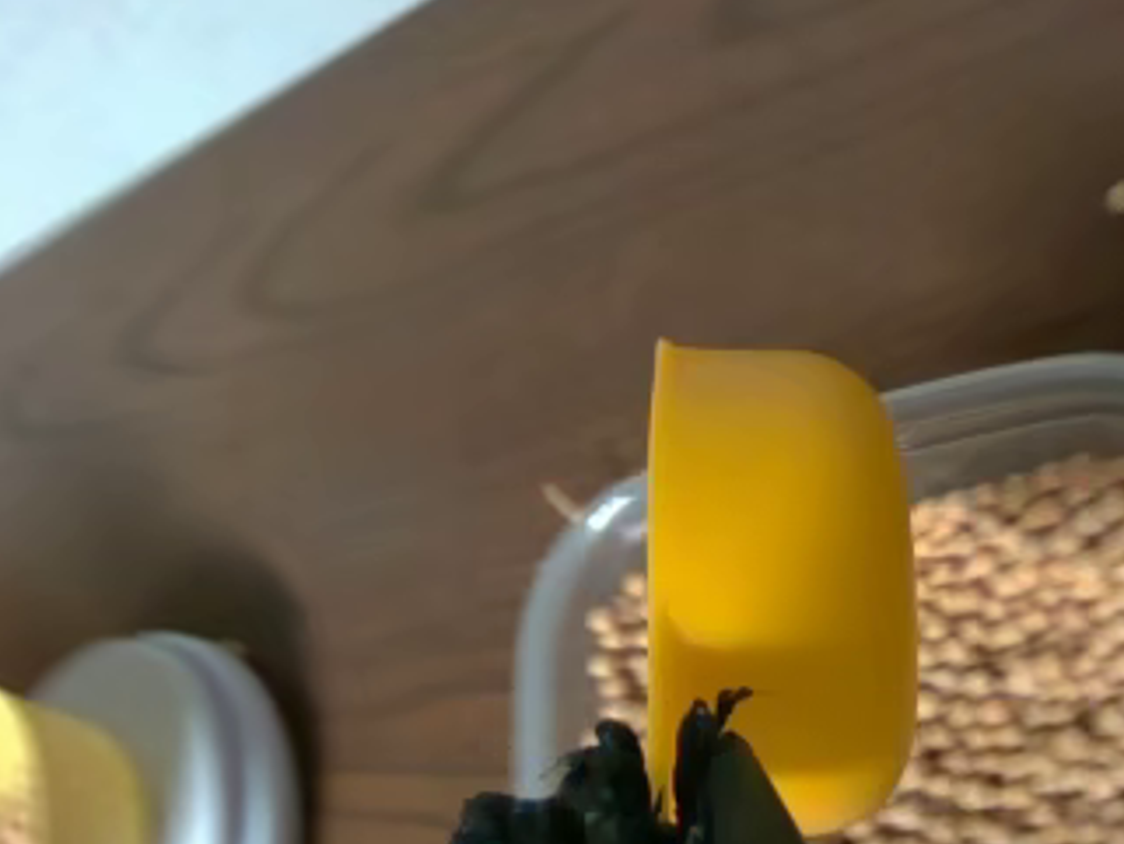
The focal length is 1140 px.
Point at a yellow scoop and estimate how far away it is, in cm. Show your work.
Location: (775, 485)
Edge pixels: (649, 588), (912, 588)
Size in the image = 912 - 649 = 263 px
Actual size ≈ 2.9 cm
Distance from the camera = focal length · actual size / size in the image = 1140 · 2.9 / 263 = 12.6 cm
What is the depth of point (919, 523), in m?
0.235
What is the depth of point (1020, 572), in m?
0.221
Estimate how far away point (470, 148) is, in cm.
44.0
